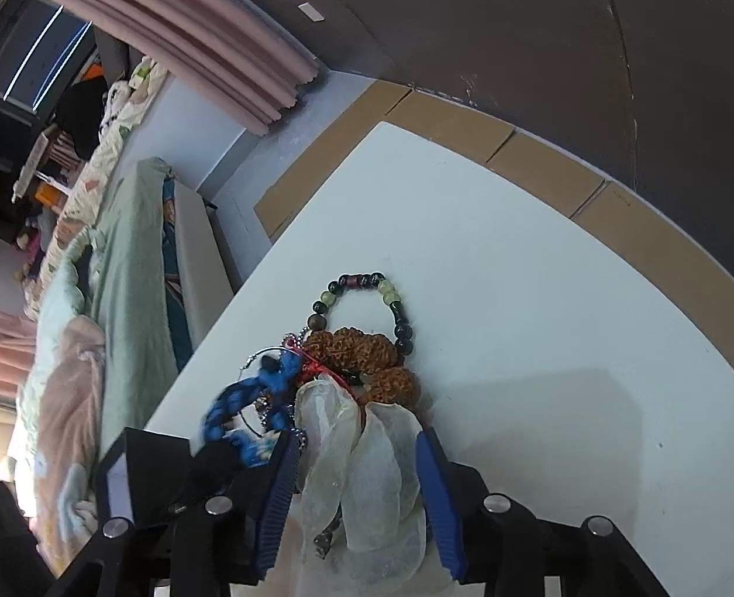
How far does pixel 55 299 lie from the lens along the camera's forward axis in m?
0.681

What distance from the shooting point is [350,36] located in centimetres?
95.9

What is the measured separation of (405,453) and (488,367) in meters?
0.050

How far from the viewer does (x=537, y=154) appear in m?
0.680

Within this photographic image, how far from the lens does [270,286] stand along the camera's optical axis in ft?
0.835

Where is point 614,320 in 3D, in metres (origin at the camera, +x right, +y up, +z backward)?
(0.096, -0.005, -0.115)

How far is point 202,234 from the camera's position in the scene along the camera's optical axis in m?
1.120

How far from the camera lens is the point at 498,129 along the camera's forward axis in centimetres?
76.8

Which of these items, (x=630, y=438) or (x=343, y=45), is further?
(x=343, y=45)

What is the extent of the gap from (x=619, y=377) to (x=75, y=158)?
2.628 metres

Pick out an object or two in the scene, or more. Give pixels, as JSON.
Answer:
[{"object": "blue bracelet", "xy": [238, 405]}, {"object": "brown bead string", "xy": [361, 347]}, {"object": "beaded bracelet", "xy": [361, 289]}]

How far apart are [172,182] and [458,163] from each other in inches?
59.07

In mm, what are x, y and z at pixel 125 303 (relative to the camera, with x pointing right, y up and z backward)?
(-459, 4, -575)

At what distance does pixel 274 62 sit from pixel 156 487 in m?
1.609

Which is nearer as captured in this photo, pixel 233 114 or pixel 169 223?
pixel 169 223

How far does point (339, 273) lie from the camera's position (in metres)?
0.216

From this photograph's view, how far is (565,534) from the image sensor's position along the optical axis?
0.061 metres

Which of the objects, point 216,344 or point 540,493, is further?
point 216,344
